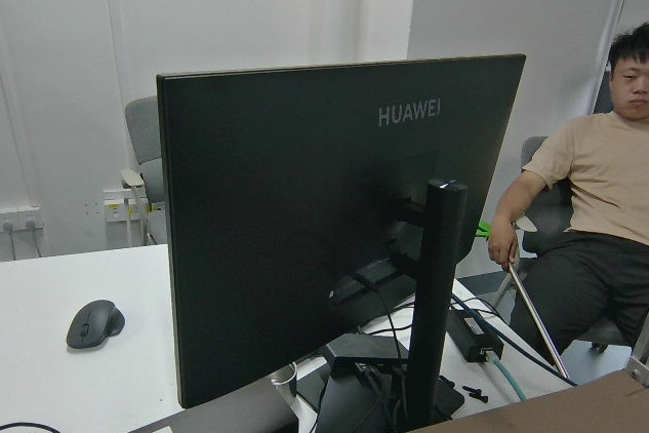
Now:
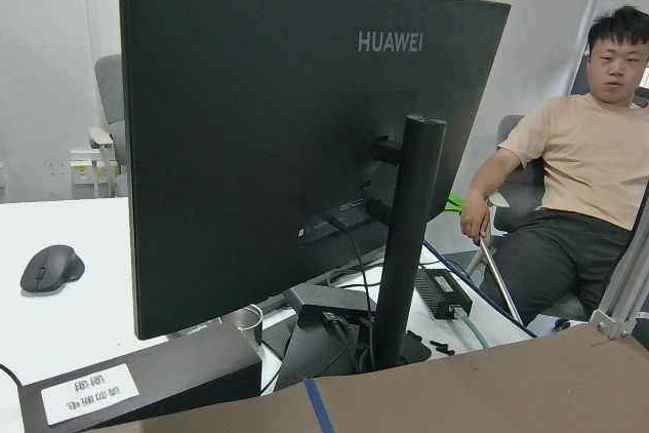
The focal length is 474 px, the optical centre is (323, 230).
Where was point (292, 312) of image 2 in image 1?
[325, 360]
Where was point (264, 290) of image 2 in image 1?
[297, 353]
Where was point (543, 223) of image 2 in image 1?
[573, 246]
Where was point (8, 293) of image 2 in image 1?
[56, 352]
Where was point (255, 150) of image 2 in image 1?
[286, 227]
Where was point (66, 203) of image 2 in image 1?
[105, 254]
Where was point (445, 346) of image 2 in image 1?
[478, 391]
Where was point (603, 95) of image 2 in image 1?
[628, 113]
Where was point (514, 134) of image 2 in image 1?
[538, 156]
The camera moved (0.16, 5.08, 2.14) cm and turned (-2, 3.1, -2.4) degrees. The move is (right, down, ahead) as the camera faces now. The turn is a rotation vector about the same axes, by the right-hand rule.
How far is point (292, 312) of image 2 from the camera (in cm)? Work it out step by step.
Match in image 1: (325, 360)
Lens distortion: small
With the camera's turn undone = (325, 360) rotated by (2, -3.1, 2.4) degrees = (294, 342)
Parallax in y = 342 − 312 = 30 px
Pixels from centre = 342 − 230 = 112 px
Depth = (focal length × move down − pixels from centre × move ahead) / parallax = (474 × 5.08 − 112 × 2.14) / 30 = (2407.92 − 239.68) / 30 = 2168.24 / 30 = 72.3 cm
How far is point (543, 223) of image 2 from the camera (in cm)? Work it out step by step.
Match in image 1: (573, 246)
Lens distortion: small
With the camera's turn undone = (573, 246) rotated by (2, -3.1, 2.4) degrees = (540, 239)
Parallax in y = 239 − 223 = 16 px
Pixels from centre = 239 − 230 = 9 px
Depth = (focal length × move down − pixels from centre × move ahead) / parallax = (474 × 5.08 − 9 × 2.14) / 16 = (2407.92 − 19.26) / 16 = 2388.66 / 16 = 149.3 cm
